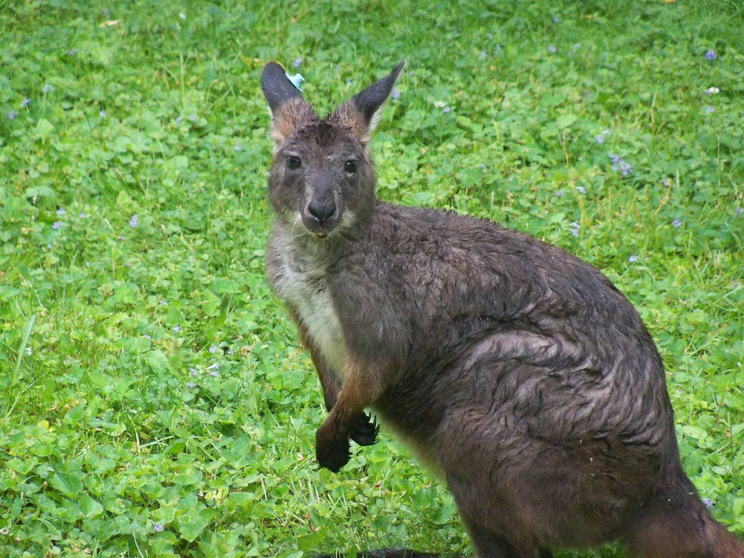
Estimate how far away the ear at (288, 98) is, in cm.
603.0
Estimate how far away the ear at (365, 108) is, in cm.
603.0
